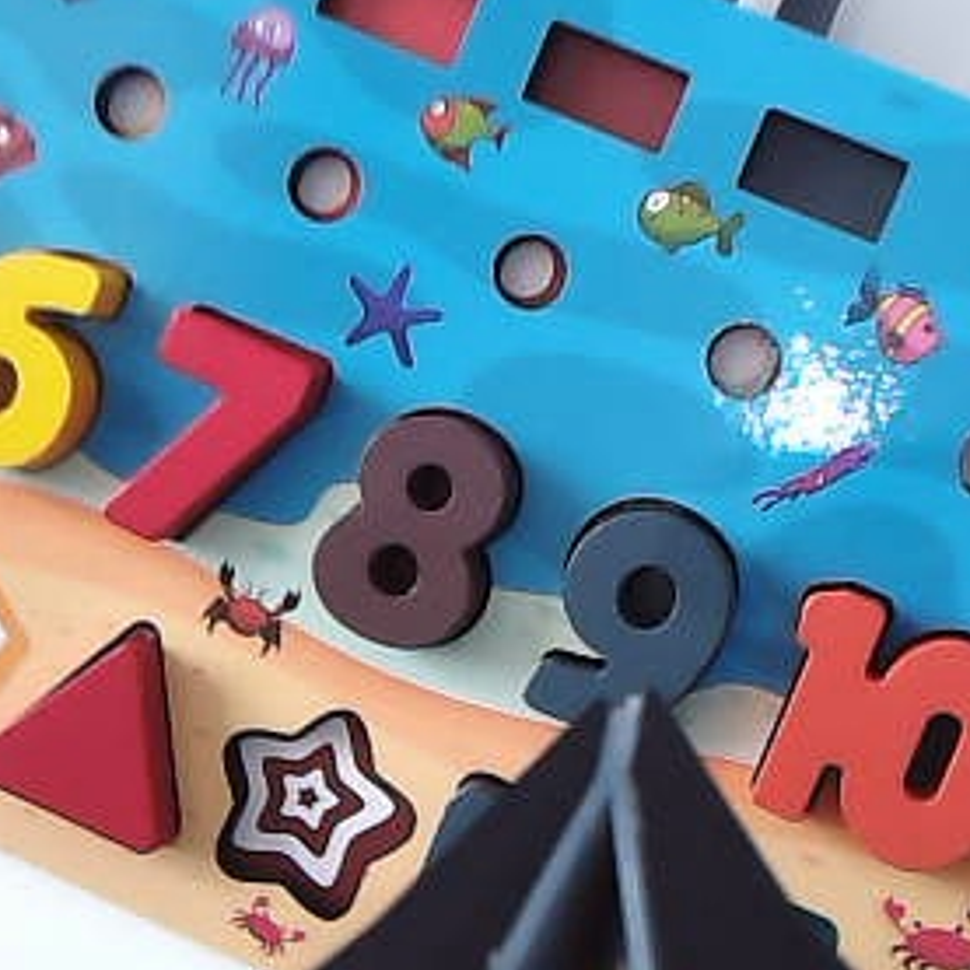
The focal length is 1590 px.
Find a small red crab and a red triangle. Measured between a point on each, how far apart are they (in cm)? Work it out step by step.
Small red crab: pixel (933, 943), depth ≈ 25.9 cm
Red triangle: pixel (85, 751), depth ≈ 26.6 cm
Difference across the image ≈ 14.4 cm
Depth difference = 26.6 − 25.9 = 0.7 cm
Straight-line distance = √(difference across the image² + depth difference²) = √(14.4² + 0.7²) = 14.4 cm
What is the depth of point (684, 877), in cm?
8.6
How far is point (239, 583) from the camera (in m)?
0.27
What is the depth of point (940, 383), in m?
0.26
